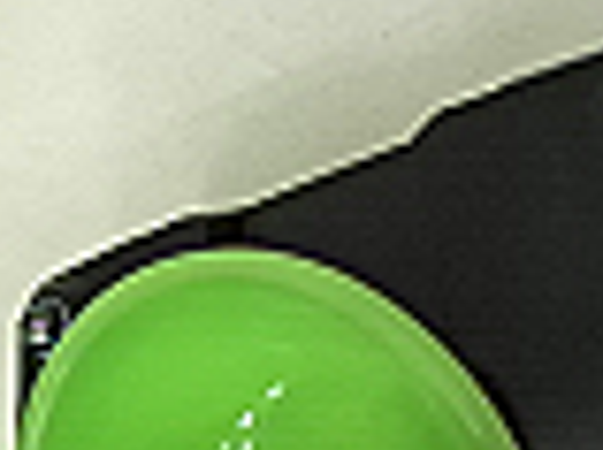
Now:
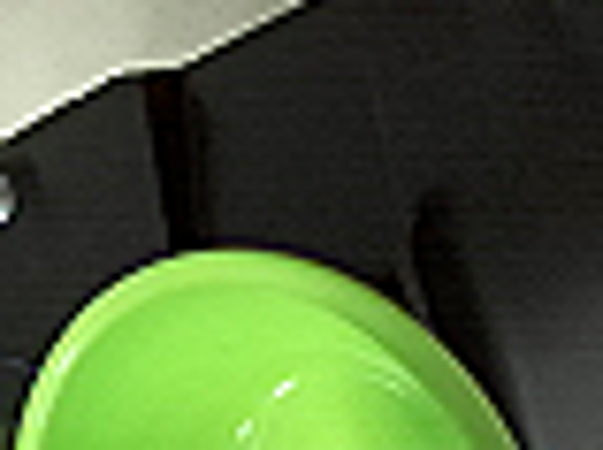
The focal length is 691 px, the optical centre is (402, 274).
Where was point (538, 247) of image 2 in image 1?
[598, 428]
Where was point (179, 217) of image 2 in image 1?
hidden
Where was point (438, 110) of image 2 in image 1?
[498, 279]
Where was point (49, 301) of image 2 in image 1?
hidden
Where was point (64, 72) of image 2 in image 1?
[122, 188]
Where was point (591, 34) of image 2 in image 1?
out of view
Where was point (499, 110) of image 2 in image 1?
[559, 284]
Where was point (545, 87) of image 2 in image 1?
out of view
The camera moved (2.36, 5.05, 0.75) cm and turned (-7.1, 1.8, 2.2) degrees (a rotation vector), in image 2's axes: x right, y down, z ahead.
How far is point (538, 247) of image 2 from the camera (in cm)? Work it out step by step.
Match in image 1: (598, 428)
Lens distortion: small
Without the rotation = (598, 428) rotated by (7.1, -1.8, -2.2) degrees = (575, 332)
Disparity in y = 332 - 247 = 85 px
Pixels from centre = 332 - 274 = 58 px
Depth = (focal length × move down - pixels from centre × move ahead) / disparity = (691 × 5.05 - 58 × 0.75) / 85 = (3489.55 - 43.5) / 85 = 3446.05 / 85 = 40.5 cm
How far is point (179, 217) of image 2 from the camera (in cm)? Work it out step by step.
Match in image 1: hidden, so can't triangulate
Depth by eye ≈ 53.2 cm
